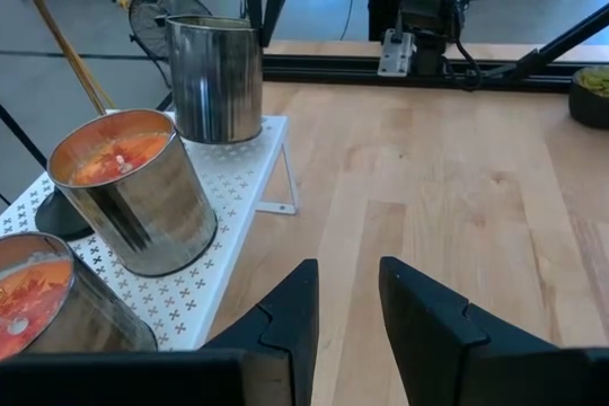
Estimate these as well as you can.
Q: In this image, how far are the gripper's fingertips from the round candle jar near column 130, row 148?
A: 18.4 centimeters.
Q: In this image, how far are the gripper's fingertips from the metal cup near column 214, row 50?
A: 21.5 centimeters.
